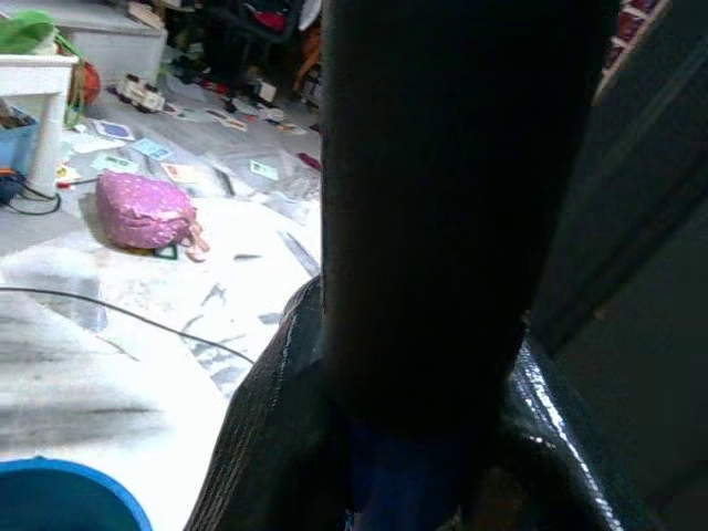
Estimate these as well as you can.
Estimate the camera's range to the point at (25, 214).
(a) 79.3 centimeters
(b) 174.7 centimeters
(c) 259.3 centimeters
(d) 117.7 centimeters
(d)
I want to know how far the point at (262, 361) is from the camera.
(a) 6.6 centimeters
(b) 12.6 centimeters
(a)
Need depth of the point at (115, 491) from the camera.
(a) 91.7 centimeters
(b) 53.5 centimeters
(b)
what depth is the point at (666, 272) at
(a) 9.8 centimeters
(b) 18.8 centimeters
(c) 36.0 centimeters
(d) 68.9 centimeters
(c)
Where along the depth axis is the point at (31, 163), counting from the camera?
(a) 54.4 centimeters
(b) 80.4 centimeters
(c) 119.0 centimeters
(c)
How much distance separates the camera from the point at (44, 107)?
(a) 66.5 centimeters
(b) 112.2 centimeters
(c) 189.3 centimeters
(d) 39.4 centimeters
(b)
